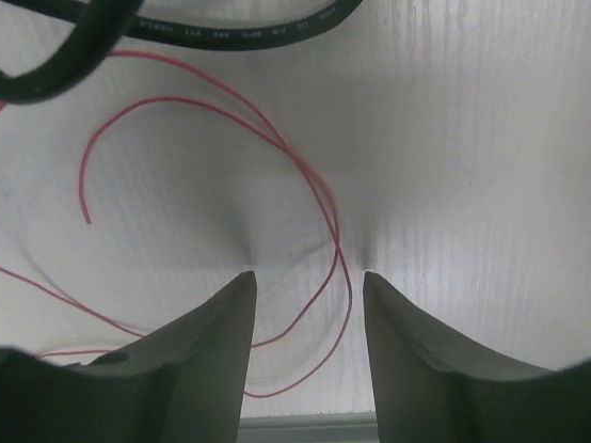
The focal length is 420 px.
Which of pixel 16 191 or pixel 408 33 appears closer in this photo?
pixel 408 33

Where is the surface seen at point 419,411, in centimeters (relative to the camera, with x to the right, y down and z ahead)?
(2.2, 3.4, 7.2)

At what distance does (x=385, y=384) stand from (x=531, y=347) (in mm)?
100

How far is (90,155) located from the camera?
0.137 m

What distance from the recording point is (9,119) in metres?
0.133

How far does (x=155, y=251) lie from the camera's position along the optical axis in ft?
0.510

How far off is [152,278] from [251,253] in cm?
4.2

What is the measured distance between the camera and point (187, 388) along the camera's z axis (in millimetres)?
69

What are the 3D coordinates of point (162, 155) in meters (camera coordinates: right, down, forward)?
(-0.043, -0.021, 0.136)

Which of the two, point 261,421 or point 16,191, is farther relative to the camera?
point 261,421

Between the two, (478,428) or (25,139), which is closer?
(478,428)

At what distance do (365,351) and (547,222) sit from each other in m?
0.088

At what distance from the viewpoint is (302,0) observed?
11.0 cm

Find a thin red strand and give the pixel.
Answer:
[323, 202]

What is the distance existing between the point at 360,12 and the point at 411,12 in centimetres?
1.3

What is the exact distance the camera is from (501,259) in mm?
147

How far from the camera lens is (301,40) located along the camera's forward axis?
11.3cm

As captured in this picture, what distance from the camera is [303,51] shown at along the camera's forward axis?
0.117 metres
